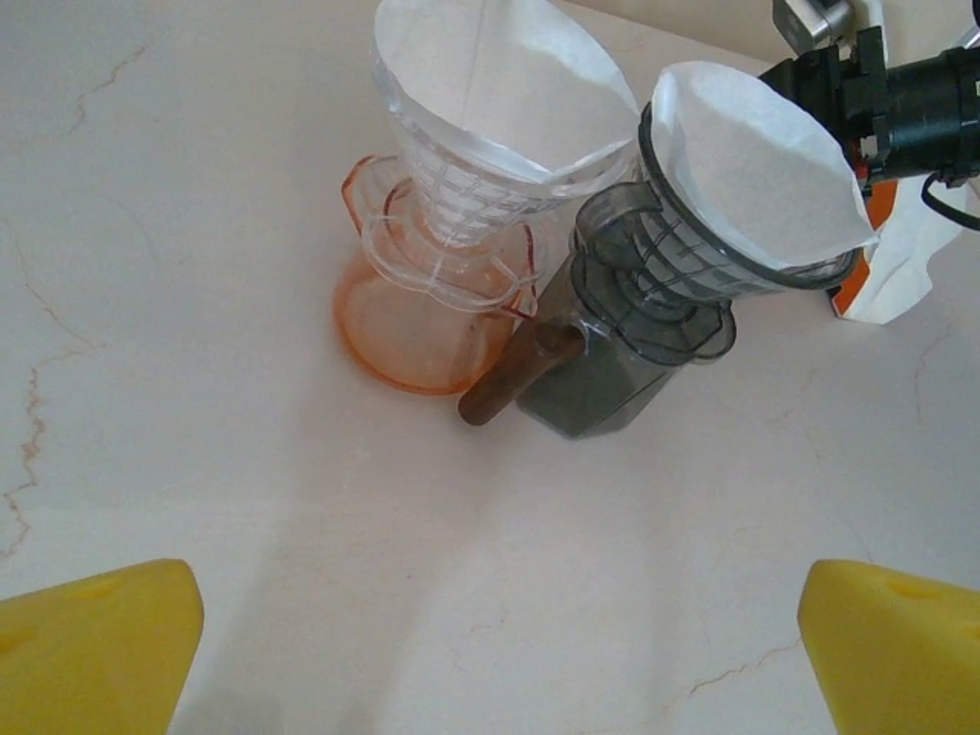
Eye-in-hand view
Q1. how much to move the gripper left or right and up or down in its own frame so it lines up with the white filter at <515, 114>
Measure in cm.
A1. In gripper coordinates, pointing the fingers straight at the white filter at <515, 114> calls for a shift of 0.7 centimetres to the right and 5.9 centimetres up.

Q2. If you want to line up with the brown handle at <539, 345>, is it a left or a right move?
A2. Right, as far as I can tell.

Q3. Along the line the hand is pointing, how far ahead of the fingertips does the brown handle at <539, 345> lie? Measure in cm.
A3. That'd be 17.2 centimetres.

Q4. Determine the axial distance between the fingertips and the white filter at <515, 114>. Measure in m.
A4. Still 0.186 metres.

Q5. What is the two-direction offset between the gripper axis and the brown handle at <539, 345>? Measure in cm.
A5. Shift 1.8 centimetres to the right and 3.3 centimetres down.

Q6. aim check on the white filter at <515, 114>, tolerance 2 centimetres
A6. no

